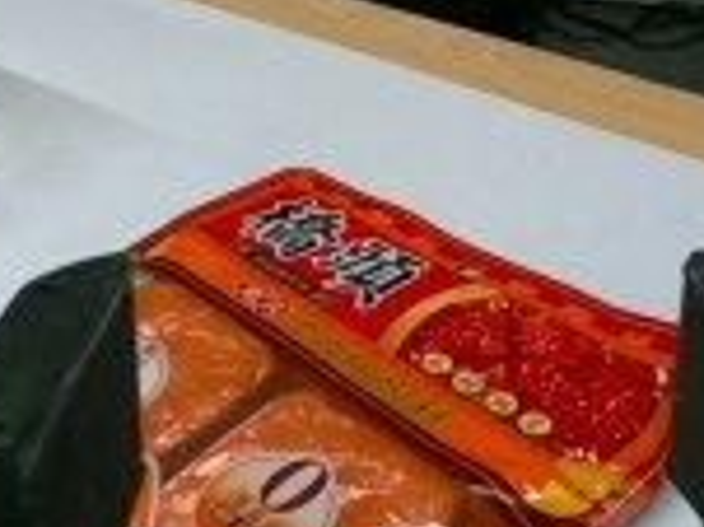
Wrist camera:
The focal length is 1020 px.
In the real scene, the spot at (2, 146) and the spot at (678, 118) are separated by 28.4 cm, point to point.
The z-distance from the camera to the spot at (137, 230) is 36.7 cm.
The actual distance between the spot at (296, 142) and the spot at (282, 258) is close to 8.5 cm.
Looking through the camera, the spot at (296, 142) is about 40.6 cm away.
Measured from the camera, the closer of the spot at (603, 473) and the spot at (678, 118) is the spot at (603, 473).
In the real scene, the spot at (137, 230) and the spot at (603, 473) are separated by 18.9 cm, point to point.
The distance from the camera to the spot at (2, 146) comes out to 41.8 cm.
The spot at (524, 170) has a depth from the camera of 38.1 cm.
